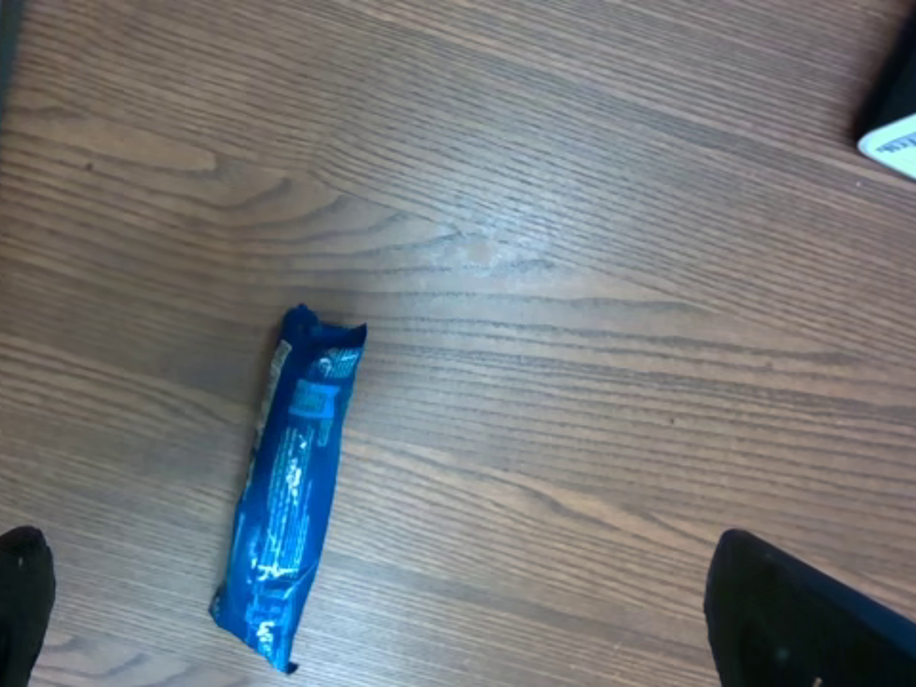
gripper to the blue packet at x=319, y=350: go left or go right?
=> left
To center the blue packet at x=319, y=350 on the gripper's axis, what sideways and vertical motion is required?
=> left: 24 mm, down: 61 mm
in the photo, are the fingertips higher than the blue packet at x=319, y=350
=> no
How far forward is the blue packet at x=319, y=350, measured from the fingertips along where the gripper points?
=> ~195 mm
